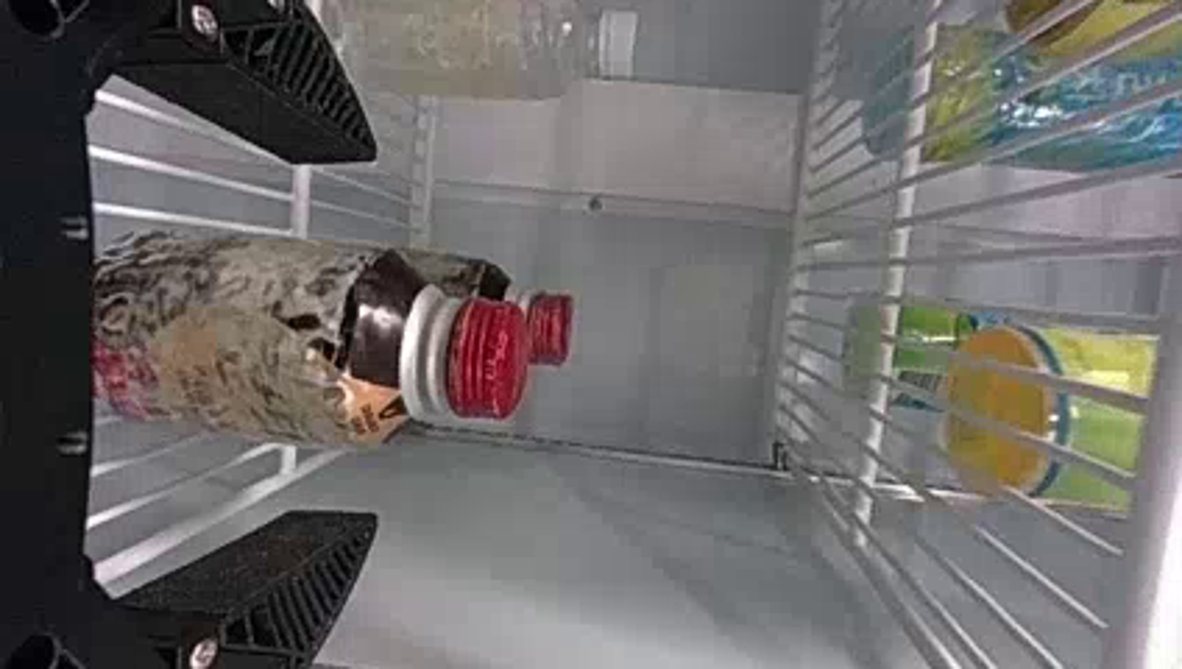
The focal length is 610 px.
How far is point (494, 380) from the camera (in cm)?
18.3
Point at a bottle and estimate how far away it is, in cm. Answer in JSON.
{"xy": [288, 341], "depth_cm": 16.8}
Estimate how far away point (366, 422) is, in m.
0.18
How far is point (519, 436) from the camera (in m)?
0.46
